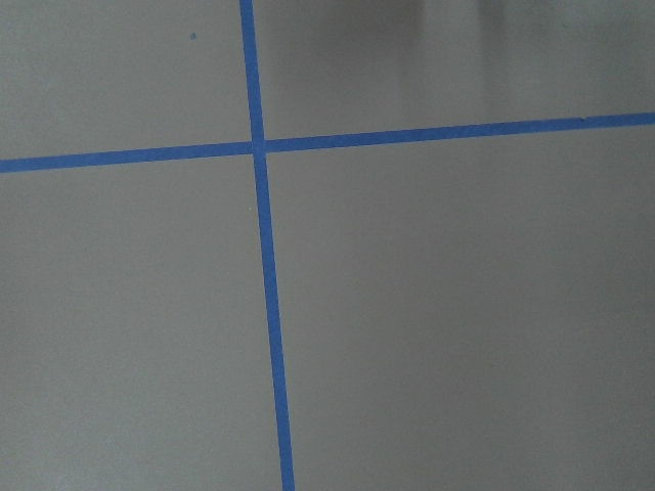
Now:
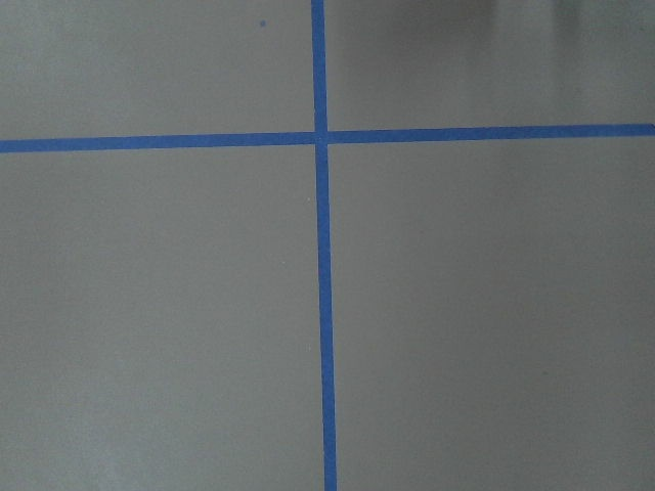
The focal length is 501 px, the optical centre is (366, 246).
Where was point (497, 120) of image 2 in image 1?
[431, 121]
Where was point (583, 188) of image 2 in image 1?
[519, 183]
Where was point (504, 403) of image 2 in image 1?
[454, 398]
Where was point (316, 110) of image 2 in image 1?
[252, 120]
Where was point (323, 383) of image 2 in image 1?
[275, 390]
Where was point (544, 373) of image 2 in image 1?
[492, 366]
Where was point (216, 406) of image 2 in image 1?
[168, 421]
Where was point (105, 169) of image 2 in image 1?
[41, 189]
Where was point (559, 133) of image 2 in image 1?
[492, 131]
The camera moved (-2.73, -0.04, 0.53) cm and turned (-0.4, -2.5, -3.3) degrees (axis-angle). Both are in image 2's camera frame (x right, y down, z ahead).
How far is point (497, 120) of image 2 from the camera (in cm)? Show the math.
Same point in image 1: (431, 121)
Lens distortion: small
Corrected for the turn = (431, 121) rotated by (0.4, 2.5, 3.3) degrees = (461, 121)
Shift in x = 461 − 497 = -36 px
Pixels from centre = 461 − 366 = 95 px
Depth = (focal length × move right − pixels from centre × move ahead) / shift = (501 × (-2.73) − 95 × 0.53) / (-36) = (-1367.73 − 50.35) / (-36) = -1418.08 / (-36) = 39.4 cm
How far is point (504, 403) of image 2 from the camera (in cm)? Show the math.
Same point in image 1: (454, 398)
Lens distortion: small
Corrected for the turn = (454, 398) rotated by (0.4, 2.5, 3.3) degrees = (468, 401)
Shift in x = 468 − 504 = -36 px
Pixels from centre = 468 − 366 = 102 px
Depth = (focal length × move right − pixels from centre × move ahead) / shift = (501 × (-2.73) − 102 × 0.53) / (-36) = (-1367.73 − 54.06) / (-36) = -1421.79 / (-36) = 39.5 cm
